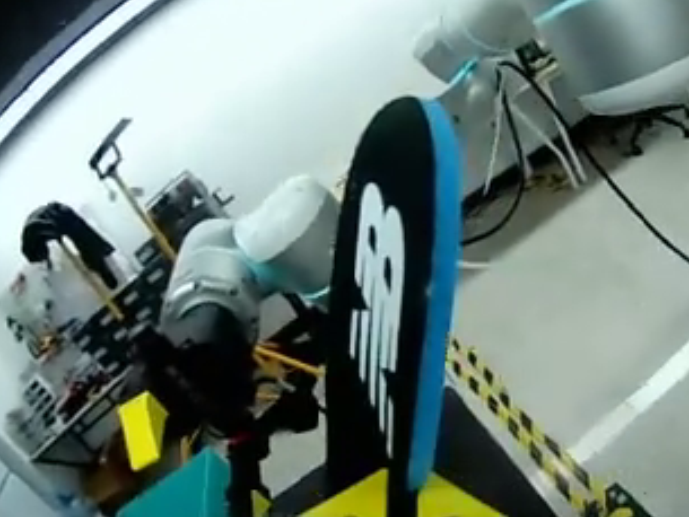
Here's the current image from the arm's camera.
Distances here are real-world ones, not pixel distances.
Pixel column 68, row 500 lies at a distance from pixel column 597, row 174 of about 4.34 meters.
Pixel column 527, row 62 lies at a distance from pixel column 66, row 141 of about 3.11 meters.
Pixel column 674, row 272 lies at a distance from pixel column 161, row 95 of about 3.03 meters.
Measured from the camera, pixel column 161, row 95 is 2.82 meters away.
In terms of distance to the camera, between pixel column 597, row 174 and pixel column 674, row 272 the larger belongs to pixel column 597, row 174.
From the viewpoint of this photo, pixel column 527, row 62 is 2.80 meters away.
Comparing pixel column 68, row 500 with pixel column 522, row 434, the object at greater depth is pixel column 68, row 500.
